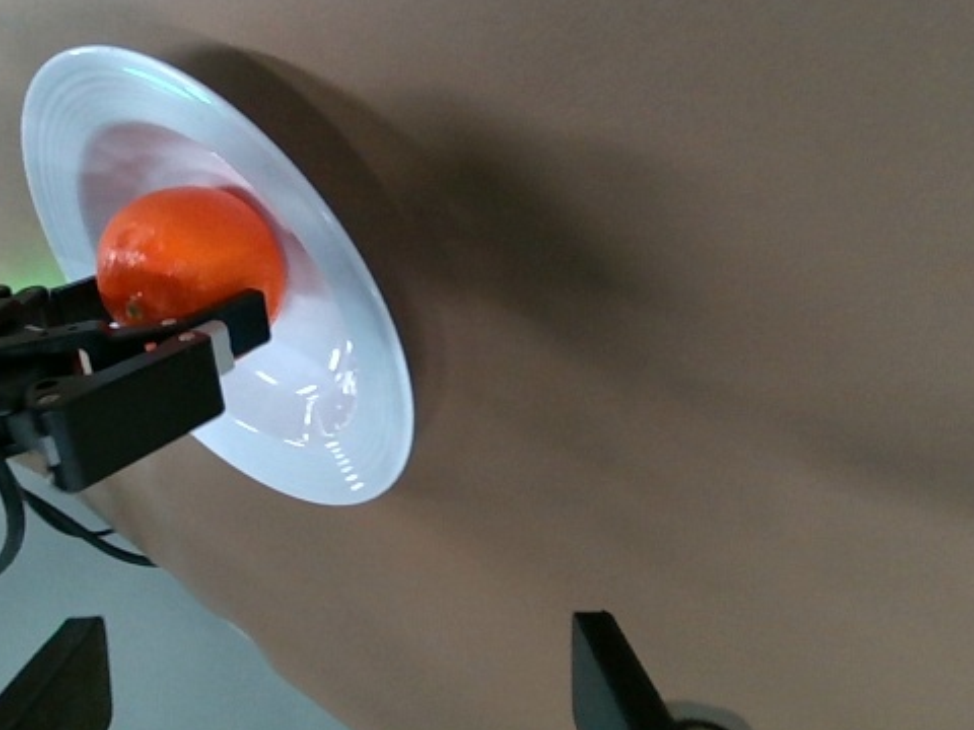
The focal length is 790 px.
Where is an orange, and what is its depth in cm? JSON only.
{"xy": [179, 250], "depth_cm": 28.3}
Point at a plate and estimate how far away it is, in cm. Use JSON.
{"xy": [116, 124], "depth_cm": 30.5}
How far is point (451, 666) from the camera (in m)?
0.469
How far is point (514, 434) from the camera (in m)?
0.308
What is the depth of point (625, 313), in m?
0.239
